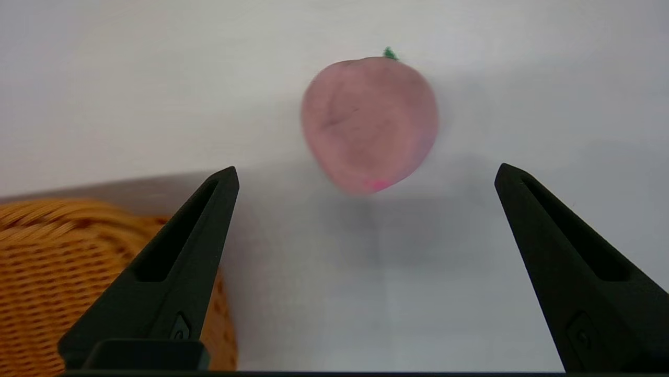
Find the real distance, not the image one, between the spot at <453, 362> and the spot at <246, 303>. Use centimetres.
16.6
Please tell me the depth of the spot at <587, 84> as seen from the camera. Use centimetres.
20.3
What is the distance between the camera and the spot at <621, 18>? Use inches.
7.6
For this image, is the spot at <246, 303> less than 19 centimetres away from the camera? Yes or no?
No
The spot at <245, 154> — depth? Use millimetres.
234
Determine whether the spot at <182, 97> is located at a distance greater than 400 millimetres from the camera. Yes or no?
No
